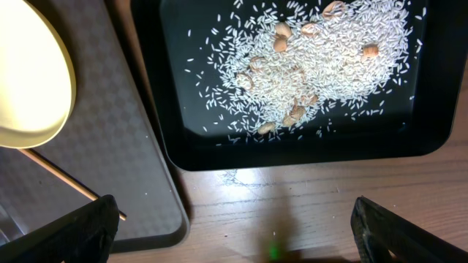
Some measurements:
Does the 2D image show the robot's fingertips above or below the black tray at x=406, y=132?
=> below
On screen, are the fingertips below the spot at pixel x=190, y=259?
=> no
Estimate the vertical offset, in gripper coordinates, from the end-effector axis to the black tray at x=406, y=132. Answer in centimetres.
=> down by 3.5
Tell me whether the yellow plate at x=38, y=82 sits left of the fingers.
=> yes
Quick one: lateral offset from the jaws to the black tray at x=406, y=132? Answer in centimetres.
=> right by 18.7
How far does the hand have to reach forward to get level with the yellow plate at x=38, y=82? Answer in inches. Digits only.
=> 7.9
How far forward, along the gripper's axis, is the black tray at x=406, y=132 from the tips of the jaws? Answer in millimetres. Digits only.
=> 158
